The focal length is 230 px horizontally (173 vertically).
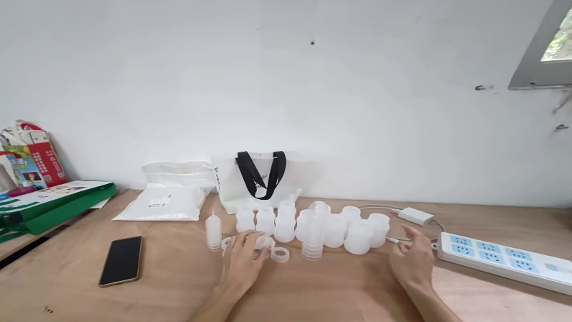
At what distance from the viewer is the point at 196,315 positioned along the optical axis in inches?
12.48

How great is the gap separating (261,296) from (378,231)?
31.4 cm

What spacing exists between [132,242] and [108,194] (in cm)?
41.7

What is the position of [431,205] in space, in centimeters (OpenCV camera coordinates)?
(44.0, 19.4, 83.9)

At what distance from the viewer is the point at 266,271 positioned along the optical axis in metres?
0.461

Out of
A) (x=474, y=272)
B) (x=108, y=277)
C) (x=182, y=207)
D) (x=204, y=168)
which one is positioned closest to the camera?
(x=108, y=277)

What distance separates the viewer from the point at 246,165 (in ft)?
1.897

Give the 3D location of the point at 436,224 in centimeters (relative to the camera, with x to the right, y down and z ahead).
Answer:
(39.8, 23.7, 73.2)

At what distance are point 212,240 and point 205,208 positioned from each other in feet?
0.768

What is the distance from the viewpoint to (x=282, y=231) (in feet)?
1.883

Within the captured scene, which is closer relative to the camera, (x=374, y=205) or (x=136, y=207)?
(x=136, y=207)

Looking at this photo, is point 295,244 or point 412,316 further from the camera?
point 295,244

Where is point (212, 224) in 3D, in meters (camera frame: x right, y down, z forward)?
(-0.170, 0.197, 0.495)

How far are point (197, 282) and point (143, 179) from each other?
0.590 metres

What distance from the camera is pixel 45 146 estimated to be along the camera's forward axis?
684 millimetres

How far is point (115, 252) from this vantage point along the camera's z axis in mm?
456

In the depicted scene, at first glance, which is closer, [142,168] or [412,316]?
[412,316]

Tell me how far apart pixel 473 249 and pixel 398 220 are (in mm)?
171

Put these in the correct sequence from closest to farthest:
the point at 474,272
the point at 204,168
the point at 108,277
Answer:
1. the point at 108,277
2. the point at 474,272
3. the point at 204,168

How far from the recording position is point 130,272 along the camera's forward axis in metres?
0.409

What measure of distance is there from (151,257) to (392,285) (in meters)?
0.514

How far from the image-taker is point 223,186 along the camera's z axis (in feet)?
2.113

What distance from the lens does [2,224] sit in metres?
0.502
